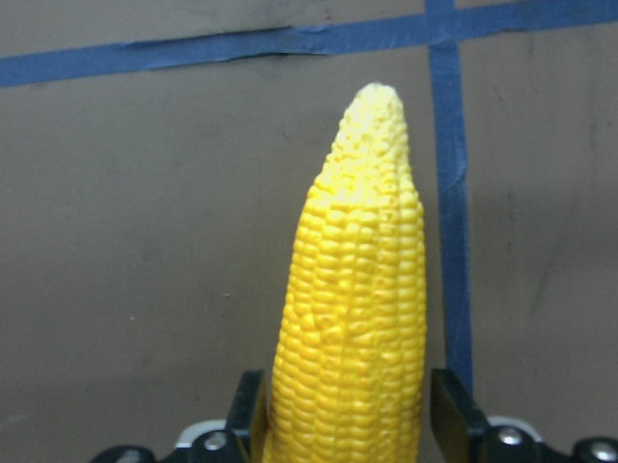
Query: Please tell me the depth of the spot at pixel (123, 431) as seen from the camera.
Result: 7.2 inches
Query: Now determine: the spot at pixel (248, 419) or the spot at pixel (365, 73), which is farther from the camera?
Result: the spot at pixel (365, 73)
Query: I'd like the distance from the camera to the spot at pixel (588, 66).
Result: 6.0 inches
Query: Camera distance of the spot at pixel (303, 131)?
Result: 6.3 inches
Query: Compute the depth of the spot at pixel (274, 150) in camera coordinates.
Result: 6.4 inches
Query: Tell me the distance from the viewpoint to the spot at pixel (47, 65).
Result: 6.3 inches
